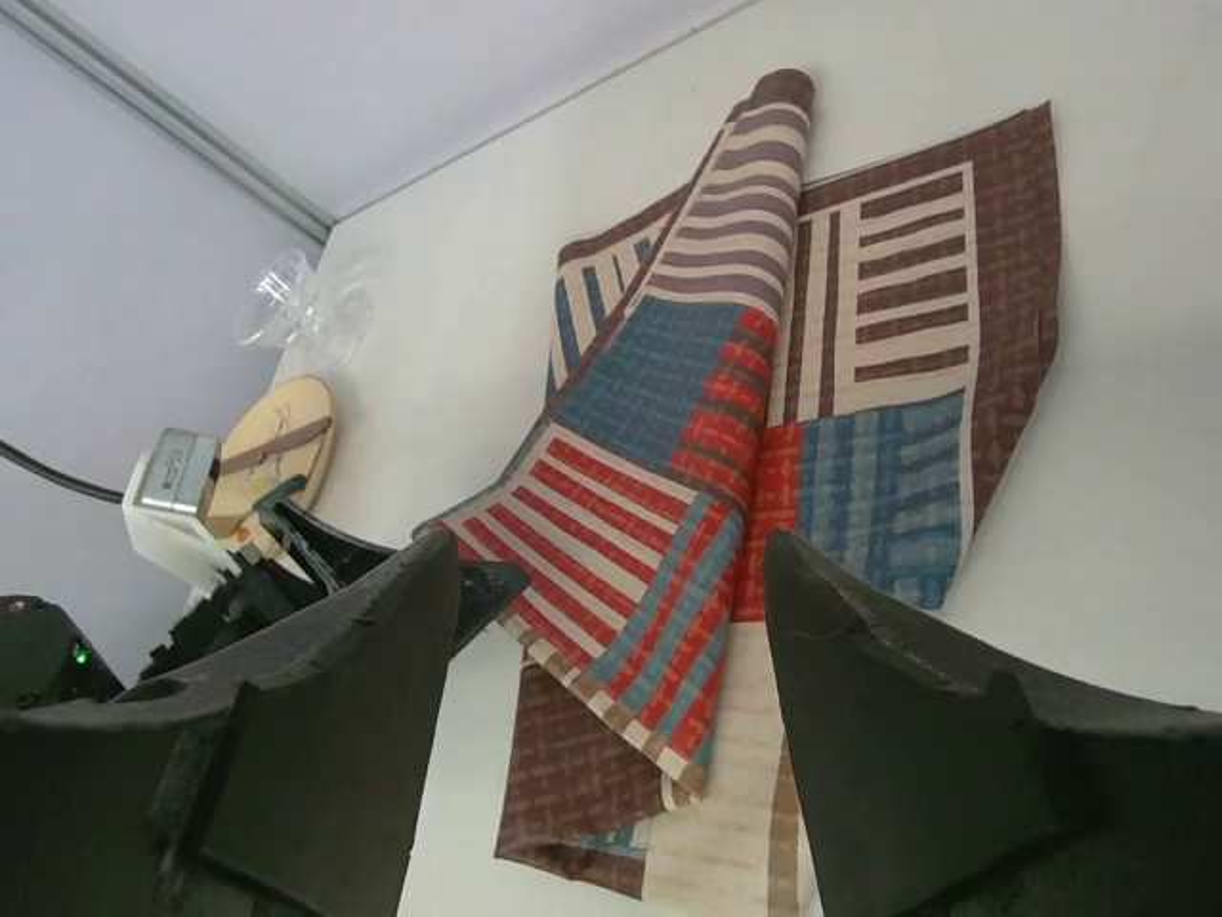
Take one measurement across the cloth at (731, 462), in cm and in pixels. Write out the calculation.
Physical span: about 41.5 cm
Opposite edges: (550, 870), (861, 170)
Span in the image = sqrt((861 - 550)^2 + (870 - 170)^2) = 766 px
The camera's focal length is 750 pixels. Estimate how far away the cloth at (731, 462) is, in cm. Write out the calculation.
Distance = focal length * physical span / span in the image = 750 * 41.5 / 766 = 40.6 cm
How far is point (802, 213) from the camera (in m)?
0.450
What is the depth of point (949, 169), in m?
0.400
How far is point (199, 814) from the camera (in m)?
0.057
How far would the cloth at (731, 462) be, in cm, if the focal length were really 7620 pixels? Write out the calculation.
Distance = focal length * physical span / span in the image = 7620 * 41.5 / 766 = 412.8 cm
